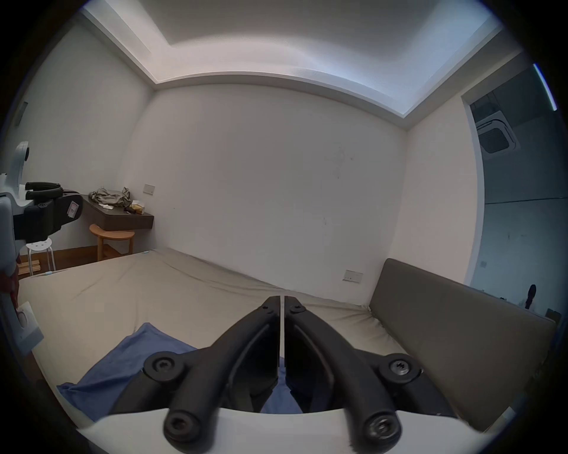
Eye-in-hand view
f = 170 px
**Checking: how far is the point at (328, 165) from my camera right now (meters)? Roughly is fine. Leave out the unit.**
1.3

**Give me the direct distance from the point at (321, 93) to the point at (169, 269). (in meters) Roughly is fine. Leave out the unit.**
2.0

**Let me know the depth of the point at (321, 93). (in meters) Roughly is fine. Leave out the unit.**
1.3

